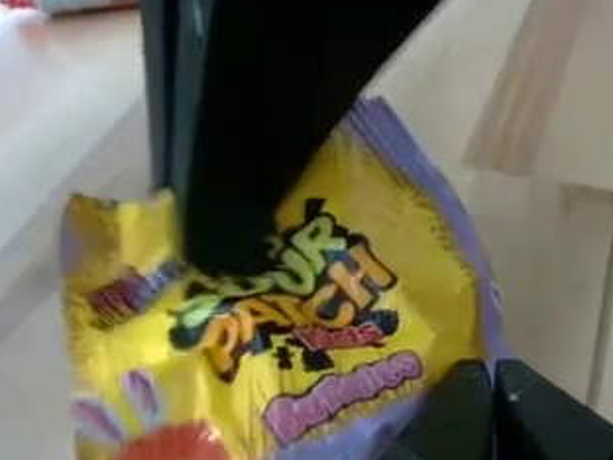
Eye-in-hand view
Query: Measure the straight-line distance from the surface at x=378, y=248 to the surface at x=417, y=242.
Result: Just about 8 mm.
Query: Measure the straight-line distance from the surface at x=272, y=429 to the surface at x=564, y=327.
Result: Just about 68 mm.
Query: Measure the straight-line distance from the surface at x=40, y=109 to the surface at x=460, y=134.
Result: Just about 129 mm.
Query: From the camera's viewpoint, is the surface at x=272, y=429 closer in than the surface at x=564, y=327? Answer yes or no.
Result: Yes.
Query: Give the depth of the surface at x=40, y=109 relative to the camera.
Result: Roughly 215 mm.
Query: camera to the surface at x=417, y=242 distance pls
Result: Its depth is about 112 mm.
